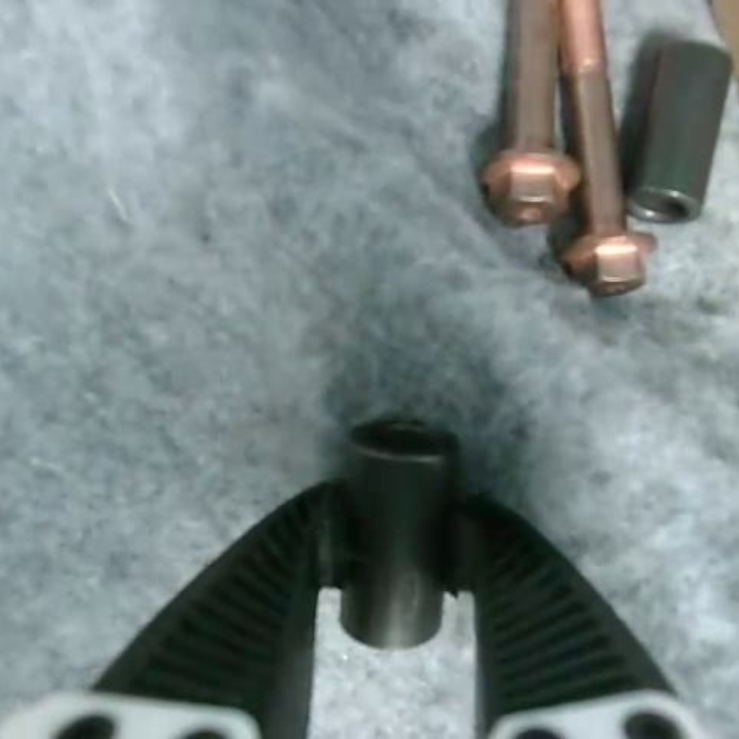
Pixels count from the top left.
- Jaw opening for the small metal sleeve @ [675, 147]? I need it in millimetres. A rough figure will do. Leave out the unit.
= 16
